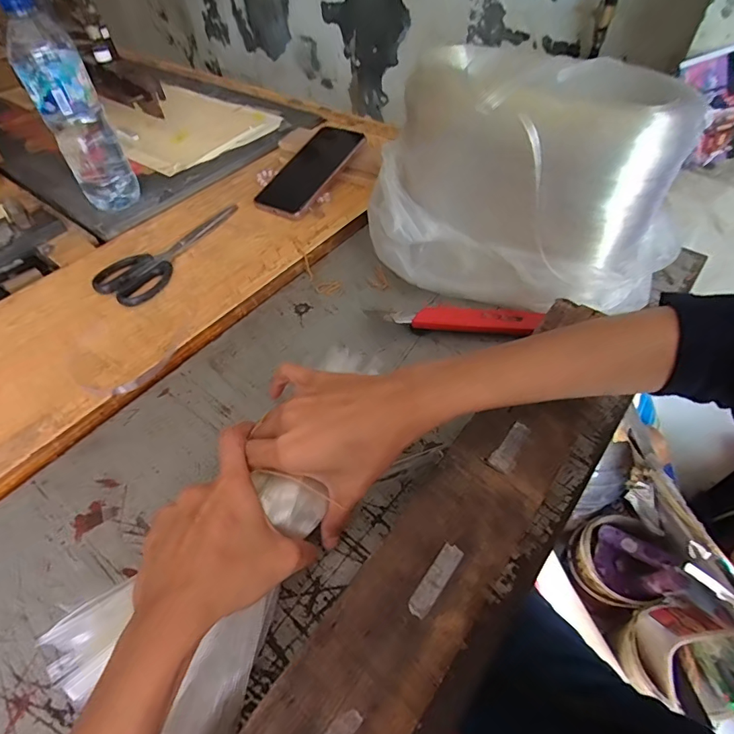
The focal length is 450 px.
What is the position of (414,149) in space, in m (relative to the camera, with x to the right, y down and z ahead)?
(0.043, -0.198, 0.412)

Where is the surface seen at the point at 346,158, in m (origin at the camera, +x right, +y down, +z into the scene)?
(-0.027, -0.277, 0.601)

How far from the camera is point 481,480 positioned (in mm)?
294

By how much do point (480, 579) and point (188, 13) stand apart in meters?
1.96

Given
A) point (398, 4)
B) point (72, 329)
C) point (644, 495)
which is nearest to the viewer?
point (72, 329)

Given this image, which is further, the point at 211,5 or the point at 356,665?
the point at 211,5

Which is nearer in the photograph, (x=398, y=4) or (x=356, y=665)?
(x=356, y=665)

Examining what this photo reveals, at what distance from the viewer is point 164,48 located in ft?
5.65

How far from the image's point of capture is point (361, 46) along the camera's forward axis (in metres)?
1.19

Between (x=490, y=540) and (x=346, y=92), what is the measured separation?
4.567 ft

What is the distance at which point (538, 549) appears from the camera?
313 millimetres

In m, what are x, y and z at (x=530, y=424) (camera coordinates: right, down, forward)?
(0.115, 0.040, 0.318)

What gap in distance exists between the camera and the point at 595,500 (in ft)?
3.08

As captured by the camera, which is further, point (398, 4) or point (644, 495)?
point (398, 4)

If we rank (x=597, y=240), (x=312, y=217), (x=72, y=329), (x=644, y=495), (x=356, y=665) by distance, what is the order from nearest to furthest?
(x=356, y=665) < (x=597, y=240) < (x=72, y=329) < (x=312, y=217) < (x=644, y=495)

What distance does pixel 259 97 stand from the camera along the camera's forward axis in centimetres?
83.9

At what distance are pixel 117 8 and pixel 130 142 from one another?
1508 millimetres

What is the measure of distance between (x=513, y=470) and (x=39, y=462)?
0.37 m

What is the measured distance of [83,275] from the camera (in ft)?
1.65

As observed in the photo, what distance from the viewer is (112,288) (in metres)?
0.48

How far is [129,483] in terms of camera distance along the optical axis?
357mm

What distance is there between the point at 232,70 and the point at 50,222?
4.291ft

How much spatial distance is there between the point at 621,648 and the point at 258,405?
2.908 feet
